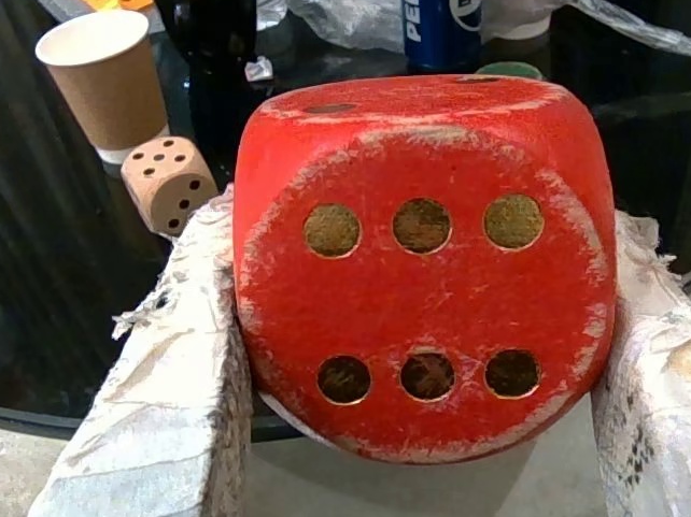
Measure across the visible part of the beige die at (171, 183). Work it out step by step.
True span ~ 5.2 cm
Edges: (135, 202), (207, 166)
Span in the image = sqrt((207 - 135)**2 + (202 - 166)**2) = 80 px
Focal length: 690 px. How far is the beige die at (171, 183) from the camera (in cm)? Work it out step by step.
Depth = focal length * true span / span in the image = 690 * 5.2 / 80 = 44.9 cm
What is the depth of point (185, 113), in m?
0.592
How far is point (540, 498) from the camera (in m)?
0.759
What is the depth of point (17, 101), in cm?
64.6
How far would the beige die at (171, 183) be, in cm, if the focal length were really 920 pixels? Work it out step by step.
Depth = focal length * true span / span in the image = 920 * 5.2 / 80 = 59.8 cm
